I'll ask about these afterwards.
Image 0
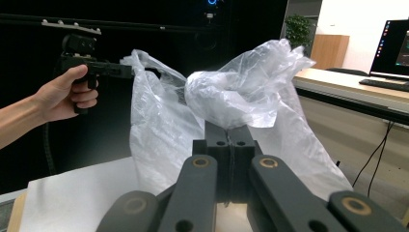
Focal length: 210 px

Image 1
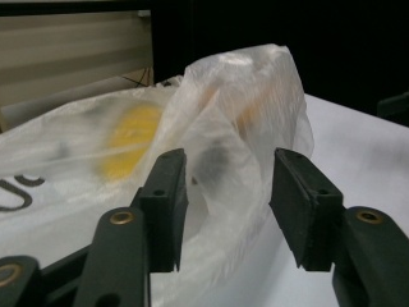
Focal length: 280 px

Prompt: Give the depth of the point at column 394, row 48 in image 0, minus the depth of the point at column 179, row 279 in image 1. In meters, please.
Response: 1.2 m

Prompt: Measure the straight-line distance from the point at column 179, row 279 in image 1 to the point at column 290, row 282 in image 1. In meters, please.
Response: 0.1 m

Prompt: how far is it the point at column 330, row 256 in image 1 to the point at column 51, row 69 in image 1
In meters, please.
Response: 1.7 m

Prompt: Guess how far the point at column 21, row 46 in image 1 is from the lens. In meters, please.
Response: 1.3 m

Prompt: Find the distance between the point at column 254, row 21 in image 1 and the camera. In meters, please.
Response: 1.4 m

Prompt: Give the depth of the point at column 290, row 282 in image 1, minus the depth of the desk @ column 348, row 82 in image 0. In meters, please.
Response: -1.2 m

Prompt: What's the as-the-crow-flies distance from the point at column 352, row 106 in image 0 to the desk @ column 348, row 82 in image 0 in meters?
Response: 0.6 m

